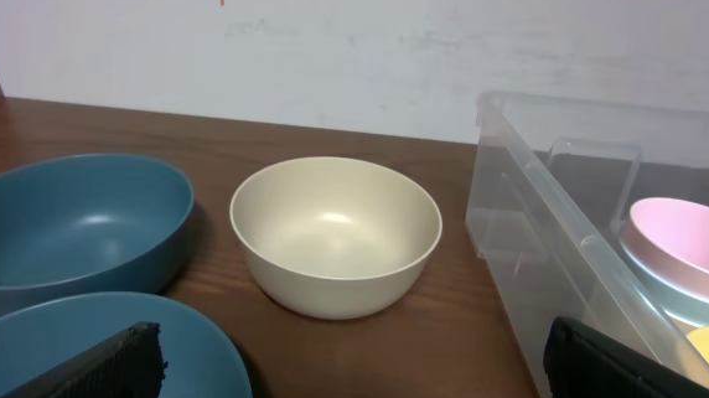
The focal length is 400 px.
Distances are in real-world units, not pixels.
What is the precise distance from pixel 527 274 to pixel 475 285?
0.081 meters

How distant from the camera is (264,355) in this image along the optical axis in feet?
0.906

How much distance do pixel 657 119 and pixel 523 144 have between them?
20.8 cm

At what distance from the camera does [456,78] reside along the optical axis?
568mm

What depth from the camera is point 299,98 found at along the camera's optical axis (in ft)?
1.956

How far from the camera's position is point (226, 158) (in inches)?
20.11

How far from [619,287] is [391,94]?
0.459 metres

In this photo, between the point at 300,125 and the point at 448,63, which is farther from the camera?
the point at 300,125

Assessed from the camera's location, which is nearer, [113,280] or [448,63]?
[113,280]

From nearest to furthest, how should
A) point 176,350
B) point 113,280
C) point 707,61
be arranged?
1. point 176,350
2. point 113,280
3. point 707,61

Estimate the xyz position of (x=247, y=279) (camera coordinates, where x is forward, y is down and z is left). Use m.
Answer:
(0.335, 0.067, 0.090)

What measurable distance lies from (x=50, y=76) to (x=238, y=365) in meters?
0.639

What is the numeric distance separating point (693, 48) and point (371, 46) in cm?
42.2

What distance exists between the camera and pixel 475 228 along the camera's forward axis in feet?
1.322

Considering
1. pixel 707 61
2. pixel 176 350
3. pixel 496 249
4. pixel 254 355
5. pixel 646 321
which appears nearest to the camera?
pixel 646 321

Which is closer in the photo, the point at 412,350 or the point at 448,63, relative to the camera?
the point at 412,350

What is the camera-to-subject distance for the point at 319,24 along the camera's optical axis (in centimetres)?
54.1

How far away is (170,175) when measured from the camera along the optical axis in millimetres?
345

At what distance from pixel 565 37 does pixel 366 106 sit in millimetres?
280

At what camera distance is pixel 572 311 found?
21.6 centimetres

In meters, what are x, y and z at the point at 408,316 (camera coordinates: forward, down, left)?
(0.319, 0.093, -0.042)

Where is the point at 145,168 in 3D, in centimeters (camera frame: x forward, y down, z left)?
(35.7, -2.8, 18.8)

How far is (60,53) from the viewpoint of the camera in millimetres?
582
